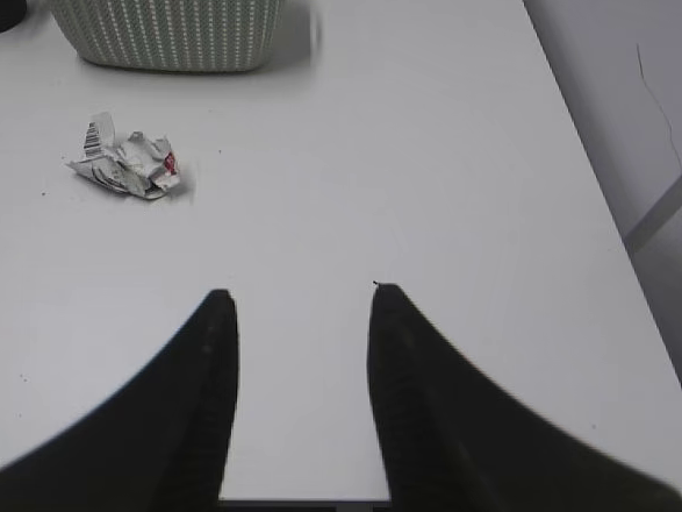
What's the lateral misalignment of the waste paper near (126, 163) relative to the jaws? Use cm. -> left 12.4 centimetres
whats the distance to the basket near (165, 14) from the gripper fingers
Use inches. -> ~15.4 inches
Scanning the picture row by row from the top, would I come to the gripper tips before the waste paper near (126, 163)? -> no
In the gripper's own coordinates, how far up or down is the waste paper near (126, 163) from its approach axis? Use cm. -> down 6.4 centimetres
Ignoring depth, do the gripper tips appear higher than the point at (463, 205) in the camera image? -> no
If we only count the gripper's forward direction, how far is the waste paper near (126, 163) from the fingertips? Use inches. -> ~11.4 inches
